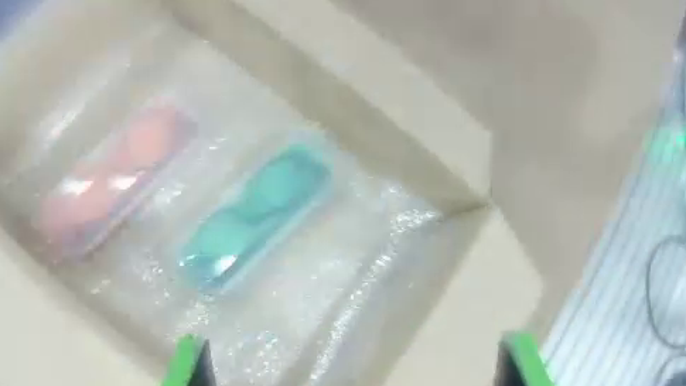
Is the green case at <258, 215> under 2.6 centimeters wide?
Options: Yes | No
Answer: No
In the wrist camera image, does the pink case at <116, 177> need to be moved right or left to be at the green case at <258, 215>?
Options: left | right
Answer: right
